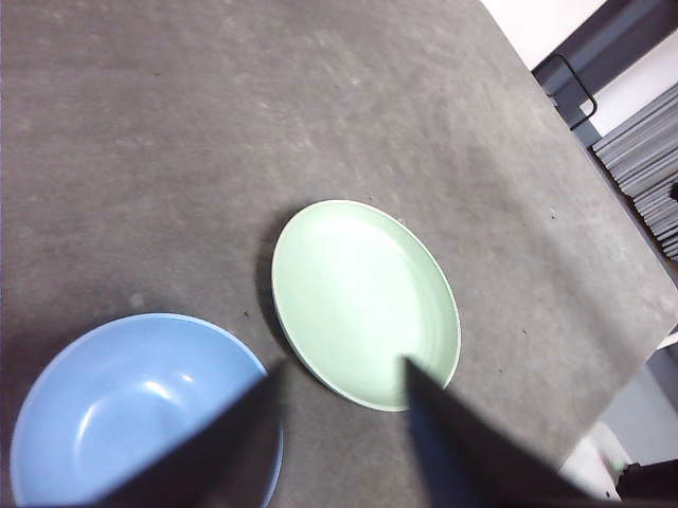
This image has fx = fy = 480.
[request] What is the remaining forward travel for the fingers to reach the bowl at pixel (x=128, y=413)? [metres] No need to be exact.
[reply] 0.14 metres
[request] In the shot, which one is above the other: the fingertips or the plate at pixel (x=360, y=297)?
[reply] the plate at pixel (x=360, y=297)
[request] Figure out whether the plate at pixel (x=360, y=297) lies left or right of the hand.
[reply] right
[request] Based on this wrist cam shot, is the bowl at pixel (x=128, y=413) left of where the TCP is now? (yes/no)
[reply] yes
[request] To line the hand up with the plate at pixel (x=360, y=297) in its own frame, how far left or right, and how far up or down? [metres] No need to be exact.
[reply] right 0.01 metres; down 0.12 metres
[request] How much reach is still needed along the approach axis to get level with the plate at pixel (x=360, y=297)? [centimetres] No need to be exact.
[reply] 29 centimetres
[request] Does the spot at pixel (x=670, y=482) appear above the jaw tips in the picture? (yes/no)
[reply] no
